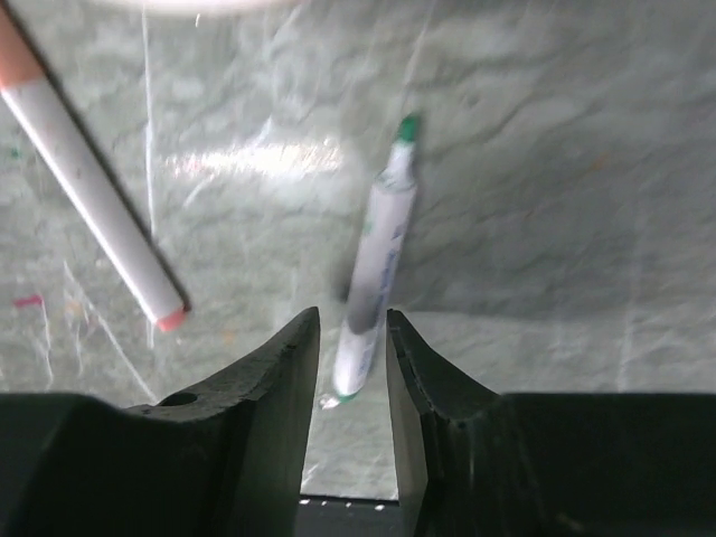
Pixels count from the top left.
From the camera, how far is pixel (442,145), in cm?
12.6 centimeters

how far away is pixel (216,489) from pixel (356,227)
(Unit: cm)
9.6 centimeters

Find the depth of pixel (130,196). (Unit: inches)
5.9 inches

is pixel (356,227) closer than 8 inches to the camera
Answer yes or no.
Yes

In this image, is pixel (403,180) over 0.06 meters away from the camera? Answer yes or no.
Yes

